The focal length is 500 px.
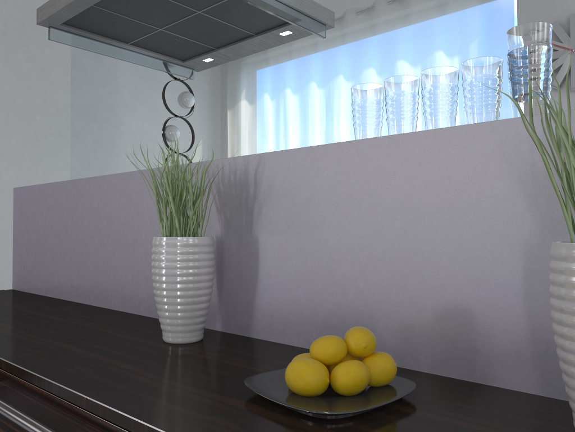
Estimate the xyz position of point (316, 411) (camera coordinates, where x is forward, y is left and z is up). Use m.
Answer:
(0.67, -0.04, -0.26)

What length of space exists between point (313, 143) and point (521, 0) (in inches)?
83.2

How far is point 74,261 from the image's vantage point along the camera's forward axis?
5.96 feet

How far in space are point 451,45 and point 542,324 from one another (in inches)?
141

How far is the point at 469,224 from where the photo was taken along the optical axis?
0.87 meters

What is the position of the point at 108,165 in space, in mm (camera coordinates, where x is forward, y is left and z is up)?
(4775, 1720, 482)

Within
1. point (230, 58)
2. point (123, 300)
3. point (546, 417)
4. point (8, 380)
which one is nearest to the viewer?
point (546, 417)

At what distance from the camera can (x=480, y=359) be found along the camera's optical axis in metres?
0.85

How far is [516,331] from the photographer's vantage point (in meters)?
0.81

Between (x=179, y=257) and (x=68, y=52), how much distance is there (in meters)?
3.12

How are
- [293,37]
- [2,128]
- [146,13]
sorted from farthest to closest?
[2,128] > [293,37] > [146,13]

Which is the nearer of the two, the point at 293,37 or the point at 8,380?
the point at 8,380

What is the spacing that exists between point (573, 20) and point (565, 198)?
326 centimetres

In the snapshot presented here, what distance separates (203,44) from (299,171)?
5.35ft

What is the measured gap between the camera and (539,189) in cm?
80

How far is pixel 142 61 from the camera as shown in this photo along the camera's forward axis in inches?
102

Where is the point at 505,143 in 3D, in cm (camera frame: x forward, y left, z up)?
(83, -36, 12)

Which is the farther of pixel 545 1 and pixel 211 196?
pixel 545 1

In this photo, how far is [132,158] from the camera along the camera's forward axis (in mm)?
4970

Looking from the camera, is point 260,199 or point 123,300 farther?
point 123,300

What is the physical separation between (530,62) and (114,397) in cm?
86

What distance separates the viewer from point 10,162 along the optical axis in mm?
3316

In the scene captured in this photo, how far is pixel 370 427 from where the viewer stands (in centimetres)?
66
